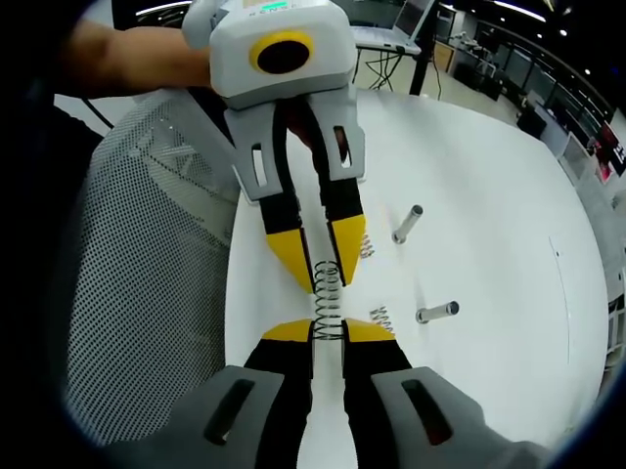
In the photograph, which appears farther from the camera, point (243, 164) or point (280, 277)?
point (280, 277)

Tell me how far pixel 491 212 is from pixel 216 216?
0.42 metres

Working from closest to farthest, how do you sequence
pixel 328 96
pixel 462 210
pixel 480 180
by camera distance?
pixel 328 96 → pixel 462 210 → pixel 480 180

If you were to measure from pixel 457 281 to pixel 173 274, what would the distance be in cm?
31.4

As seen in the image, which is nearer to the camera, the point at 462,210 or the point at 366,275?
the point at 366,275

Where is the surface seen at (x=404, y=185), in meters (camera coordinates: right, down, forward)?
(0.117, -0.066, 0.267)

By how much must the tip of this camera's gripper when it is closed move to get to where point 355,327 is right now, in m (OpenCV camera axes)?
(0.014, -0.013, -0.027)

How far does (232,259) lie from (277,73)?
0.19 meters

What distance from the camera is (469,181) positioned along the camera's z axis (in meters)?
0.28

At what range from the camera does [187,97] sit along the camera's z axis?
0.580 feet

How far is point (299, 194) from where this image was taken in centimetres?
25.7

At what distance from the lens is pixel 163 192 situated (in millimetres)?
177

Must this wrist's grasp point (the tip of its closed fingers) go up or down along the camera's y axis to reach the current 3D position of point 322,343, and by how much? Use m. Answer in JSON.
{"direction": "down", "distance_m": 0.041}

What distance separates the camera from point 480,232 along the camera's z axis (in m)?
0.23

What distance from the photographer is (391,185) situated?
10.50 inches

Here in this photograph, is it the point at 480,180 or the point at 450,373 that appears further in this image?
the point at 480,180

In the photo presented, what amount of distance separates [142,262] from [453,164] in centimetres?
45.4

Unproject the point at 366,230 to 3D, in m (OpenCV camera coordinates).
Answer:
(0.052, -0.003, 0.233)

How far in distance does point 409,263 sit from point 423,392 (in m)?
0.18

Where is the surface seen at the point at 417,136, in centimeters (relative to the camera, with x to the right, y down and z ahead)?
(18.2, -18.2, 33.1)

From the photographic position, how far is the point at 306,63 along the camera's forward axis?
0.238 feet

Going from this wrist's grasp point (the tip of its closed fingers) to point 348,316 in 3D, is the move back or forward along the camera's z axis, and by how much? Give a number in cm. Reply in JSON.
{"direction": "forward", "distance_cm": 6.1}

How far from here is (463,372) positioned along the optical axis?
0.15 meters

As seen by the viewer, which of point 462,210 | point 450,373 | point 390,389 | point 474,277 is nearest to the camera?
point 390,389

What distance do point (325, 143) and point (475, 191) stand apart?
29.9 cm

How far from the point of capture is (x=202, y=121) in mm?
214

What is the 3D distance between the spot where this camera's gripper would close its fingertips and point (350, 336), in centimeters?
3.9
